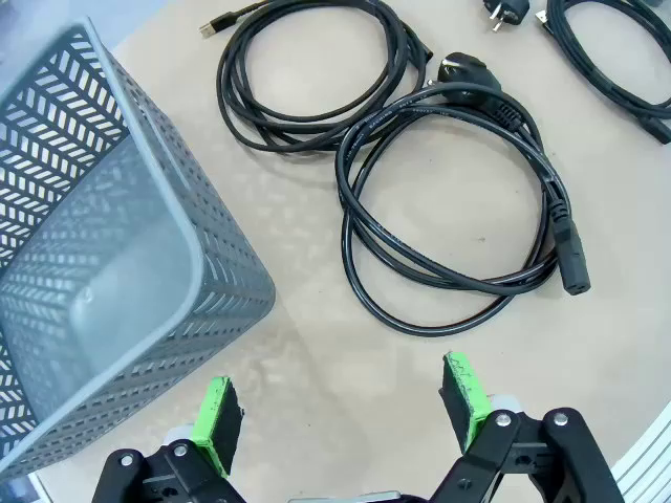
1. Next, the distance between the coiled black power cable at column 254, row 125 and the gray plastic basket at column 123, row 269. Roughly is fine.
It's about 15 centimetres.
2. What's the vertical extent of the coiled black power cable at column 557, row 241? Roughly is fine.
It's 4 centimetres tall.
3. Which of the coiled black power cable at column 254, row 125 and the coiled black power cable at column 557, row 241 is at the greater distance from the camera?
The coiled black power cable at column 254, row 125 is further away.
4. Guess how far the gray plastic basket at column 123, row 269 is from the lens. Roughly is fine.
I'd estimate 27 centimetres.
